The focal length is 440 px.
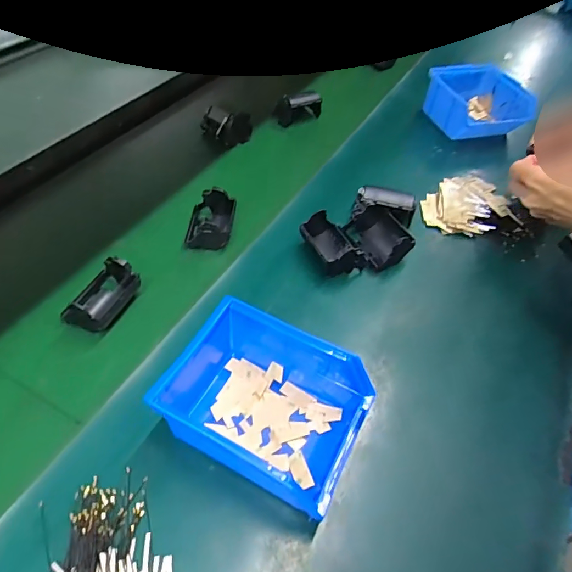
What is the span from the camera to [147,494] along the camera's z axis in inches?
12.66

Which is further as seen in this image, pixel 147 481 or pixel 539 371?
pixel 539 371

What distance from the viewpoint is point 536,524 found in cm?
33.4

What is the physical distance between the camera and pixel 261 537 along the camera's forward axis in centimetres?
31.3

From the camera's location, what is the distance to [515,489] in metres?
0.352

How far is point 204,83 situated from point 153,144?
7.69 inches

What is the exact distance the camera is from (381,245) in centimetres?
49.5

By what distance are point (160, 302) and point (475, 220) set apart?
0.384 metres

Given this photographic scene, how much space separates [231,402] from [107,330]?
0.493 feet

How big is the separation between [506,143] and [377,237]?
0.338 meters

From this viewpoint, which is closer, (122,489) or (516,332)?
(122,489)

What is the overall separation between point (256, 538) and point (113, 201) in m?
0.438

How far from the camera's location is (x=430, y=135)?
26.30 inches

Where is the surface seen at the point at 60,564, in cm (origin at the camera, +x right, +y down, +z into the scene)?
(-14.8, 18.2, 28.5)

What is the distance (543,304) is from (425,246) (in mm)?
138

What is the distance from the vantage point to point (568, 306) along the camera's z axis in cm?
46.4

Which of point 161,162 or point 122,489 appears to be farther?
point 161,162

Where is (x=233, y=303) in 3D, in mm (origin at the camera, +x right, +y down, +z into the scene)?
(-42, 14, 353)

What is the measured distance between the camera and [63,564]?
285mm

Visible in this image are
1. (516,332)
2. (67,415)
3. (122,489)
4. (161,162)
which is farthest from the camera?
(161,162)

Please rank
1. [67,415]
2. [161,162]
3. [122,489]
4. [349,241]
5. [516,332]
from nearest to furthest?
[122,489]
[67,415]
[516,332]
[349,241]
[161,162]

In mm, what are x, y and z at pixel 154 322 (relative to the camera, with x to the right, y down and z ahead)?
(-131, 36, 434)

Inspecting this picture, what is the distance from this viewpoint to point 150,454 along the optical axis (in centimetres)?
34.0
